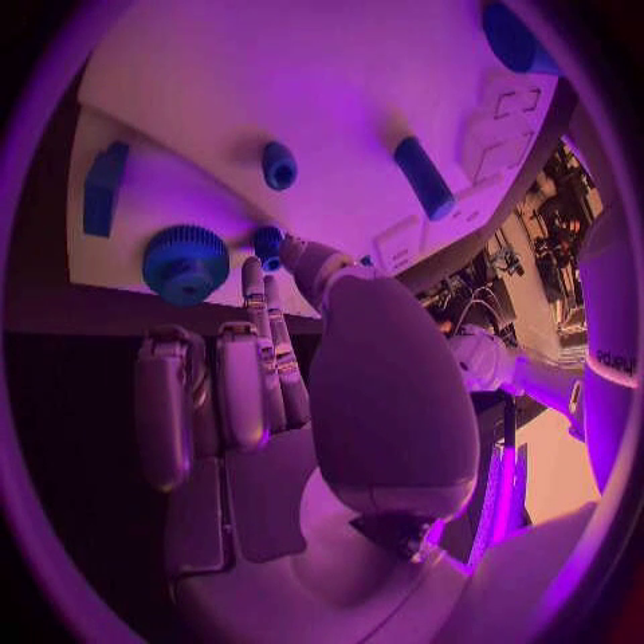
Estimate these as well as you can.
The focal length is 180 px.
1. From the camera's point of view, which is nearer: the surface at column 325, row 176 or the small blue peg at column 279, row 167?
The small blue peg at column 279, row 167.
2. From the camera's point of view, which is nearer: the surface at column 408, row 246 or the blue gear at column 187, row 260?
The blue gear at column 187, row 260.
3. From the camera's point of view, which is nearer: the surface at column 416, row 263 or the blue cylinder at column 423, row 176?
The blue cylinder at column 423, row 176.
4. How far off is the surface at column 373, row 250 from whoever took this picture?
0.20 m.
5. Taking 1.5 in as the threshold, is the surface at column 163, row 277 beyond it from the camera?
Yes.
